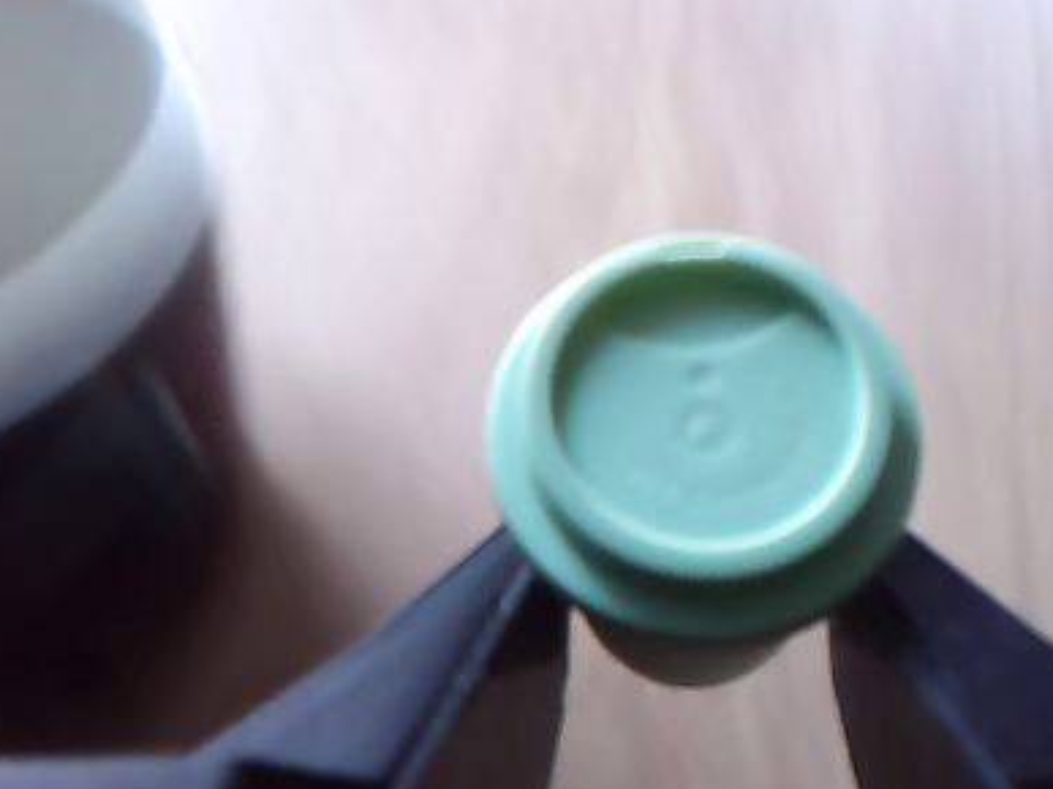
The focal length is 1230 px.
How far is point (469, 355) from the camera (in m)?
0.22
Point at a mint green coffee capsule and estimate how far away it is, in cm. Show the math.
Position in the image: (703, 417)
Edge pixels: (572, 279), (832, 604)
Size in pixels = sqrt((832 - 572)^2 + (604 - 279)^2) = 416 px
Physical size ≈ 3.3 cm
Depth = focal length * physical size / size in pixels = 1230 * 3.3 / 416 = 9.8 cm
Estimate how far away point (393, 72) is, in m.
0.27
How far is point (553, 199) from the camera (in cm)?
25.2
